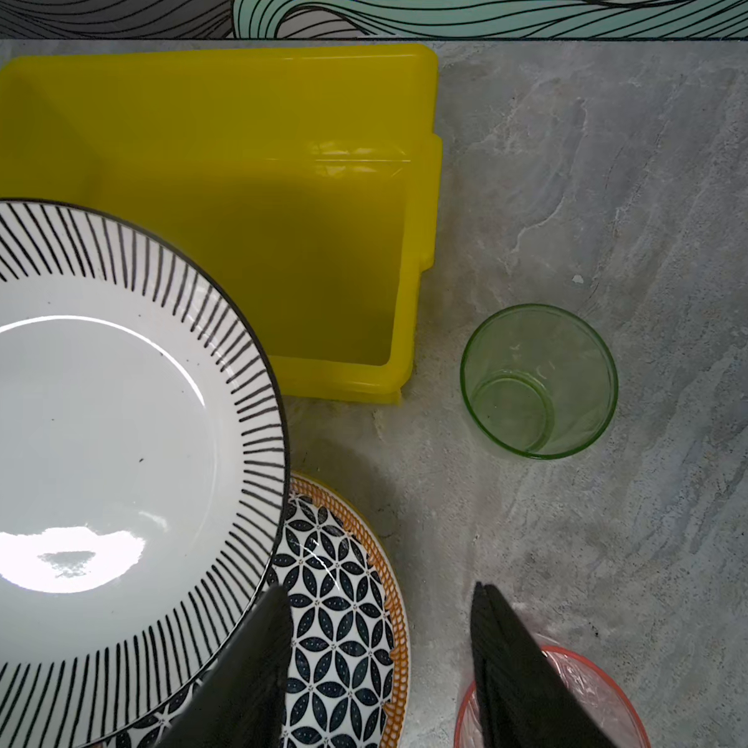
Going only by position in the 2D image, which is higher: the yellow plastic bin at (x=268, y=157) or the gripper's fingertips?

The yellow plastic bin at (x=268, y=157).

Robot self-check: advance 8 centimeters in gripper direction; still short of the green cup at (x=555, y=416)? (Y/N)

Y.

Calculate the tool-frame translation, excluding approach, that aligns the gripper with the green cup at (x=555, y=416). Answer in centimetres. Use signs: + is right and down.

12.9, 7.8

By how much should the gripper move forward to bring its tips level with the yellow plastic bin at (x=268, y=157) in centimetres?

38.0

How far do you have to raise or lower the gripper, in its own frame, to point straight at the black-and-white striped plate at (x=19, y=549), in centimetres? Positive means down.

6.4

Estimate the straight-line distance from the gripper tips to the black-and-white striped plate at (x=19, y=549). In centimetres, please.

18.5

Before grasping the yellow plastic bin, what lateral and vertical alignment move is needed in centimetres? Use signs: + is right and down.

-9.9, -7.5

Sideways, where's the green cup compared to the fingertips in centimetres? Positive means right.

12.9

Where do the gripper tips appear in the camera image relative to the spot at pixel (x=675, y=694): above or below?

Above.

